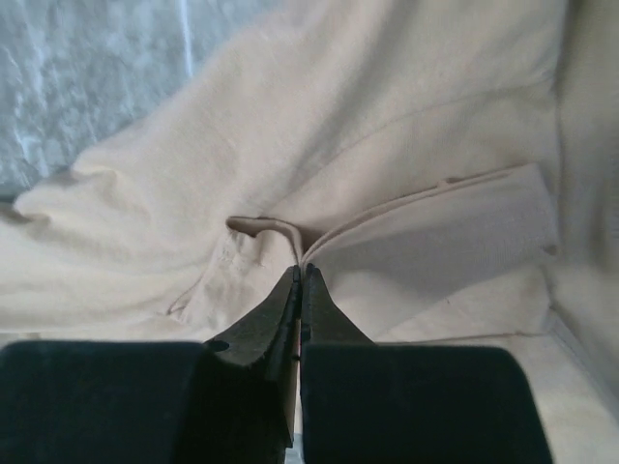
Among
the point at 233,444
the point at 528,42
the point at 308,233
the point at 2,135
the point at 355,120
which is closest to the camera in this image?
the point at 233,444

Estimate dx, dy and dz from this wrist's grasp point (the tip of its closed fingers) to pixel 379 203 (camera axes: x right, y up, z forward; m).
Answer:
(0.031, 0.029, 0.007)

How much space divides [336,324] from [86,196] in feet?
0.596

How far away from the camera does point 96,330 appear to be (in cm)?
27.9

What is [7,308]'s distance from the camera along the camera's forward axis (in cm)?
31.6

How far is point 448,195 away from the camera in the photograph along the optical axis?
0.141m

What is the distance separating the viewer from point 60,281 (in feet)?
0.875

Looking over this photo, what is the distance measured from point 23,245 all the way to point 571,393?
1.037 ft

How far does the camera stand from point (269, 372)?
49 millimetres

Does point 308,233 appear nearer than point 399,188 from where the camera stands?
No

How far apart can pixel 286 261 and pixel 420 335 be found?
0.232 feet

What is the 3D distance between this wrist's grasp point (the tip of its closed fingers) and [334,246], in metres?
0.021

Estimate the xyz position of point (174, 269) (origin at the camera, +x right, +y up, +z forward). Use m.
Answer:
(-0.081, -0.022, 0.215)

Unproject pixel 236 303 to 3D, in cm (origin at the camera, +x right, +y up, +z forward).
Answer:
(-4.2, -3.8, 19.7)

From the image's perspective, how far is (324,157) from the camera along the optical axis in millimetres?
153

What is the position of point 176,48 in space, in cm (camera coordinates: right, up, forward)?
(-6.4, 8.2, 17.1)

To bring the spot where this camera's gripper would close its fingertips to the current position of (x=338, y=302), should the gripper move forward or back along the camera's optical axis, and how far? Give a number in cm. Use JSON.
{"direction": "forward", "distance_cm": 2.0}

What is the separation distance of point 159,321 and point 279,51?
18.7 cm

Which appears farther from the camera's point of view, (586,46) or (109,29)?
(109,29)

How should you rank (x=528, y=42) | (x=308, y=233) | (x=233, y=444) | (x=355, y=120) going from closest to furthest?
1. (x=233, y=444)
2. (x=528, y=42)
3. (x=355, y=120)
4. (x=308, y=233)

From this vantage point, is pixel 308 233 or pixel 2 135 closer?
pixel 308 233

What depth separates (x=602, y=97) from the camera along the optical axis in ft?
0.389

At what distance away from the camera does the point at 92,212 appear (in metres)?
0.214

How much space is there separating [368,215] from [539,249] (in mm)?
64

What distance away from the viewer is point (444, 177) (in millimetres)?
144

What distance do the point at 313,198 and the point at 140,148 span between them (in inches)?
3.32

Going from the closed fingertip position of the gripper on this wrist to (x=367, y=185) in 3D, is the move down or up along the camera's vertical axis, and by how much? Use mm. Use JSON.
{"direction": "up", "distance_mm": 37}
